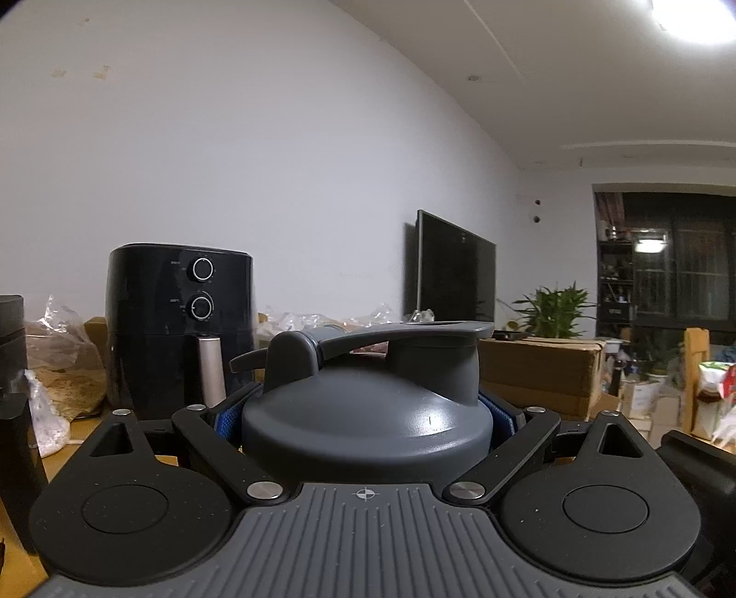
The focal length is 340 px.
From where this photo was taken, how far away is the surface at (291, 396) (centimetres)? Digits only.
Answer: 9.9
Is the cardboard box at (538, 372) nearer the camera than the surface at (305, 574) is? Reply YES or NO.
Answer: NO.
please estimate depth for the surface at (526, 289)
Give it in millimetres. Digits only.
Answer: 3004
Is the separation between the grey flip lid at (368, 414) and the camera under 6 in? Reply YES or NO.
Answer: YES.
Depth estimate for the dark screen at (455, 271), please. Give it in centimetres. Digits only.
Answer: 178.9
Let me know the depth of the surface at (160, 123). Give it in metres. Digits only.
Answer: 0.731
